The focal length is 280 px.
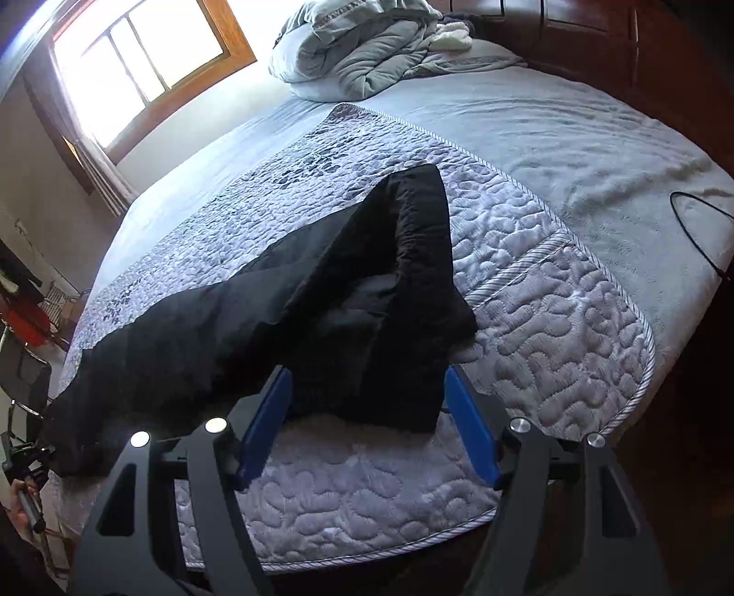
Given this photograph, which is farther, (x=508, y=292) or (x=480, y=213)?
(x=480, y=213)

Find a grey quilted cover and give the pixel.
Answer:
(551, 330)

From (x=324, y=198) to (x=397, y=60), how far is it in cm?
70.1

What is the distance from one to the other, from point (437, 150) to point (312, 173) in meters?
0.224

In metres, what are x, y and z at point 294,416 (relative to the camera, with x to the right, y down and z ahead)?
(-0.061, 0.096, 0.215)

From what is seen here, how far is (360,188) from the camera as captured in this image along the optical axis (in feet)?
1.175

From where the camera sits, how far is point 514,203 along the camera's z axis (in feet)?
0.836

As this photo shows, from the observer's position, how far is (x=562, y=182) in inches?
10.11

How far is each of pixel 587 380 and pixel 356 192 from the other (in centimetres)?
33.4

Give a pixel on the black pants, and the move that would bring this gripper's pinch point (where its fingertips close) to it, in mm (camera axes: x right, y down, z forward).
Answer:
(285, 317), offset (-61, -25, 68)

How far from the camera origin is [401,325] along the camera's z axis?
0.588 feet

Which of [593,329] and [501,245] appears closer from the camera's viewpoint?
[593,329]

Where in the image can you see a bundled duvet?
(363, 51)

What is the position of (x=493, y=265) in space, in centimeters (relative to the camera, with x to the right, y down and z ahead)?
(10.9, -3.1, 22.9)

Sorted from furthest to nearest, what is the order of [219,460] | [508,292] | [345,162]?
[345,162]
[508,292]
[219,460]

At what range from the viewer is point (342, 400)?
191mm

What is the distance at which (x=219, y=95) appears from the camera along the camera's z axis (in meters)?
1.297

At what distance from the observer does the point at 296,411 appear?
20.8cm

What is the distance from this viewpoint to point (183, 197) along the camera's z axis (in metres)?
0.786

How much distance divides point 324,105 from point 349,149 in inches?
21.34
